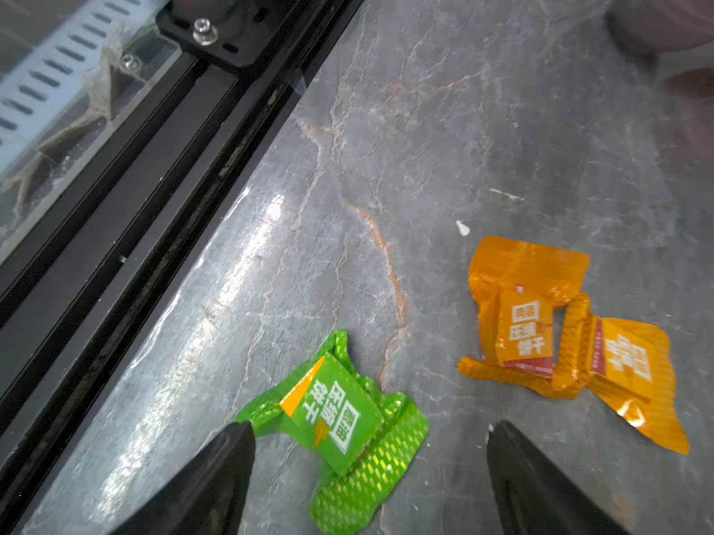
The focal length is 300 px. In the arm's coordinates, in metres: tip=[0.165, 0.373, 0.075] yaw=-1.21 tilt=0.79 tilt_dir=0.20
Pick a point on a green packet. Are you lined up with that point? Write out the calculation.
Green packet: at (365, 428)
Where the gripper would land if lowered vertically: (355, 415)
Offset right in the picture ≈ 0.006 m
Offset up in the picture ≈ -0.004 m
Picture right, in the arm's axes = (cos(yaw), sin(yaw)) = (cos(-1.21), sin(-1.21)) = (0.353, -0.936)
Picture up, in the arm's axes = (-sin(yaw), cos(yaw)) = (0.936, 0.353)
Move = offset right × picture right + offset up × picture up = 0.006 × (0.353, -0.936) + (-0.004) × (0.936, 0.353) = (-0.002, -0.007) m
Goal = tip + move = (0.165, 0.373) + (-0.002, -0.007) = (0.163, 0.366) m
Length of the move = √((-0.002)² + (-0.007)²) = 0.007 m
Lined up (within 0.02 m)? 0.007 < 0.02, so yes
